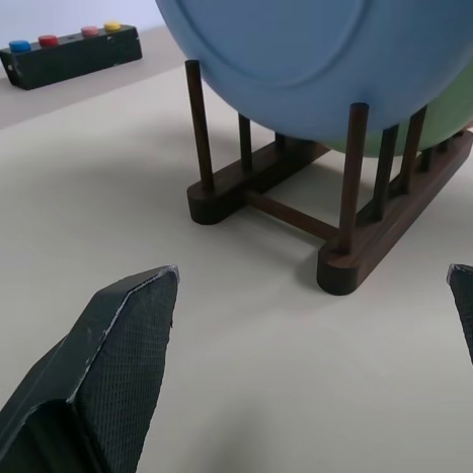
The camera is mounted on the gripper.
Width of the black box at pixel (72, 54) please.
2.1 inches
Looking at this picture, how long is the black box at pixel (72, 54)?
7.3 inches
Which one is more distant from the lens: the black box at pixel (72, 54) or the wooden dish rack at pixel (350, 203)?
the black box
